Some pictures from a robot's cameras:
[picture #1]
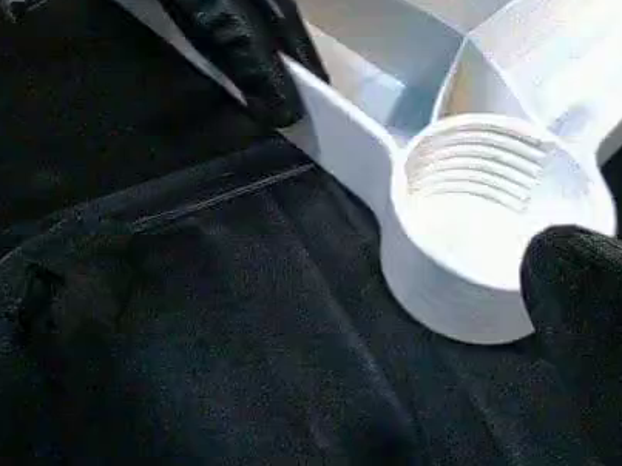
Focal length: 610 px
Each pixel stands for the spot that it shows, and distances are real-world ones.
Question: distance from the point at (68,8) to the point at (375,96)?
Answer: Estimated: 150 millimeters.

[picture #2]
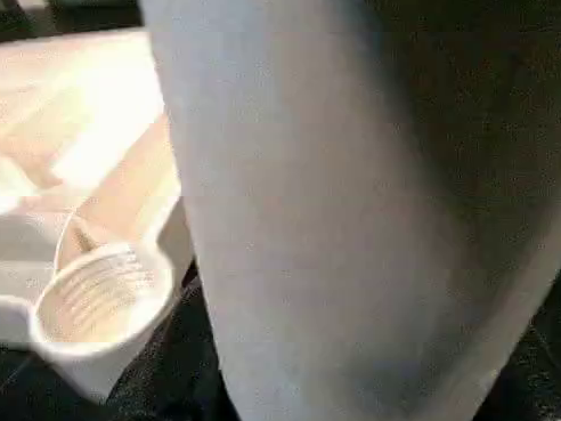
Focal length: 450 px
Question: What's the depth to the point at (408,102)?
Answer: Around 37 millimeters.

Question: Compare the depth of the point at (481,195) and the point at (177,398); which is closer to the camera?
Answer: The point at (481,195) is closest.

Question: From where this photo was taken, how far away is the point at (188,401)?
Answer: Its depth is about 67 millimeters.

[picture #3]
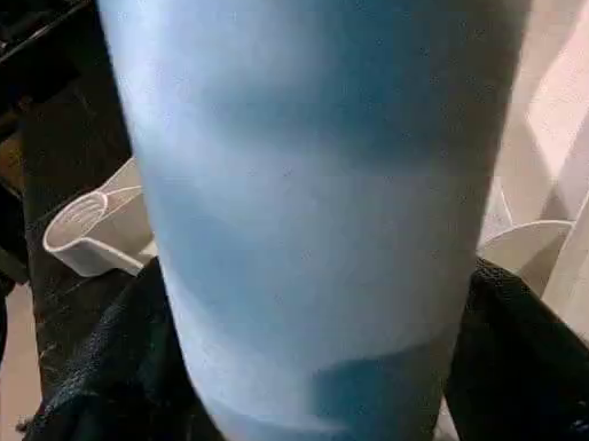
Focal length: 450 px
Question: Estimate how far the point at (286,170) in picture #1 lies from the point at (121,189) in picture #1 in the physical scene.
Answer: 59 millimeters or so.

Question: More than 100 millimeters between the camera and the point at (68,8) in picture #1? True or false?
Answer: true

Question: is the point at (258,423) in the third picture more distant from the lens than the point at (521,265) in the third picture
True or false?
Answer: false

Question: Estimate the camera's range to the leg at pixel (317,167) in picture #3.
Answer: Depth: 50 millimeters.

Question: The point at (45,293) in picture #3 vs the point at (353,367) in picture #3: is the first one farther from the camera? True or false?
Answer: true

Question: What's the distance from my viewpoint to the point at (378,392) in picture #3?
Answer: It's roughly 66 millimeters from the lens.

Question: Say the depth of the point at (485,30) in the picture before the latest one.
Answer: I'd estimate 34 millimeters.

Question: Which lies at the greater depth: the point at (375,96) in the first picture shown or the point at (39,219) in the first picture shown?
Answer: The point at (375,96) in the first picture shown is the more distant one.

